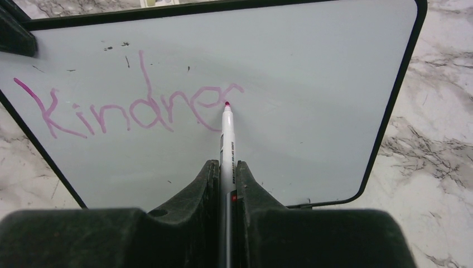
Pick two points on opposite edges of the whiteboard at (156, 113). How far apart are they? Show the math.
Physical size ≈ 29.2 cm
Endpoints: (19, 122), (389, 98)
Size in the image = √((389 - 19)² + (122 - 98)²) = 371 px
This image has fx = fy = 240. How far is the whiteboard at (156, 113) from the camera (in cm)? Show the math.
Distance = focal length × physical size / size in the image = 240 × 29.2 / 371 = 18.9 cm
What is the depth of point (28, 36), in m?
0.147
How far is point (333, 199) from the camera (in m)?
0.265
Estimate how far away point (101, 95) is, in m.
0.178
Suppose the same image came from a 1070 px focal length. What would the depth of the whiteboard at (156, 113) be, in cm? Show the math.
Distance = focal length × physical size / size in the image = 1070 × 29.2 / 371 = 84.2 cm
